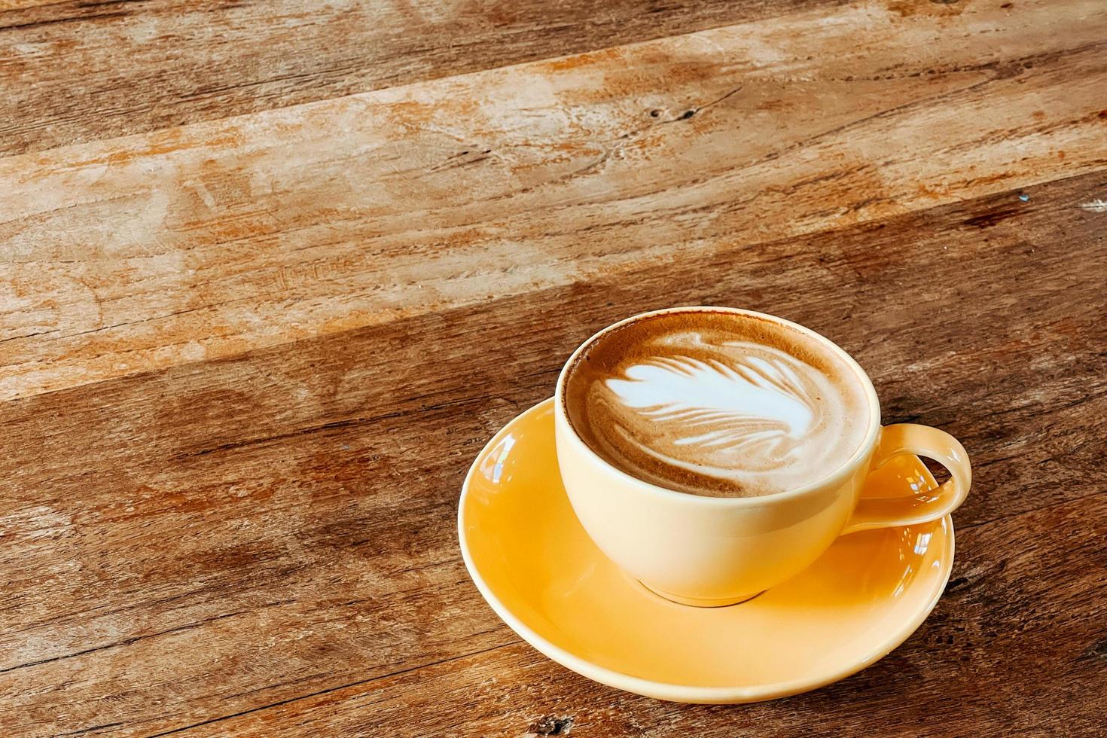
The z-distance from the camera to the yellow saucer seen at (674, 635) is 44.4 centimetres.
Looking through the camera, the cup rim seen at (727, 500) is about 42.0 centimetres away.
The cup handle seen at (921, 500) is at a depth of 45.6 centimetres.
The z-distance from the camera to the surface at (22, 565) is 51.1 centimetres.
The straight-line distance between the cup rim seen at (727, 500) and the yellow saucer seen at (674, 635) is 5.0 centimetres.
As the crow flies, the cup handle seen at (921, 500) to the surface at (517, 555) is 12.6 centimetres.
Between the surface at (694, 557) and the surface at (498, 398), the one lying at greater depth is the surface at (498, 398).
